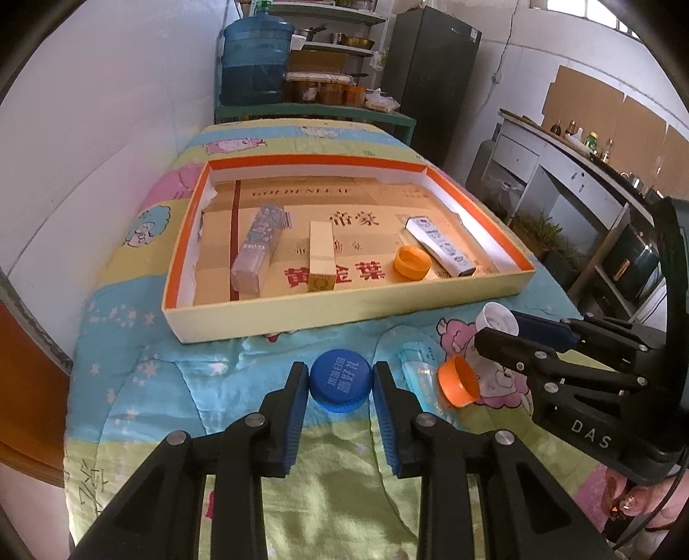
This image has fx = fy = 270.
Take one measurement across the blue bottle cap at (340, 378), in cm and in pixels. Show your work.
Actual size ≈ 3.0 cm
Opposite edges: (339, 413), (341, 349)
Size in pixels = √((341 − 339)² + (413 − 349)²) = 64 px
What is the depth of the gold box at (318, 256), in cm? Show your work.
Actual size ≈ 1.8 cm
Opposite edges: (308, 256), (334, 257)
Size in pixels = √((334 − 308)² + (257 − 256)²) = 26 px
Depth = focal length × actual size ÷ size in pixels = 270 × 1.8 ÷ 26 = 18.7 cm
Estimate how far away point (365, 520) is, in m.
0.093
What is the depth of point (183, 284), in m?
0.148
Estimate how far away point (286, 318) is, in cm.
14.6
